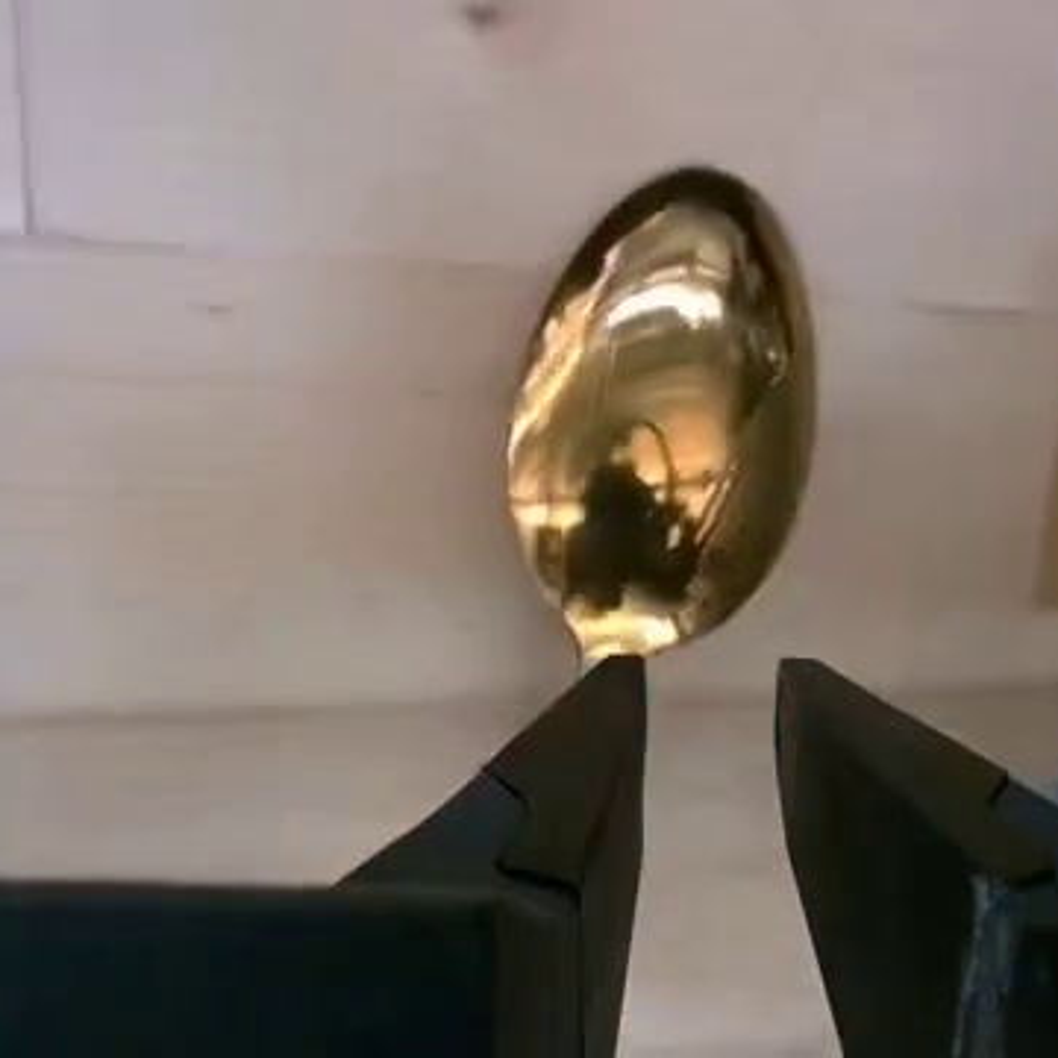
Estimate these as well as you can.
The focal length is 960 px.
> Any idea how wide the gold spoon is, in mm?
43 mm
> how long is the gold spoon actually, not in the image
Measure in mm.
65 mm
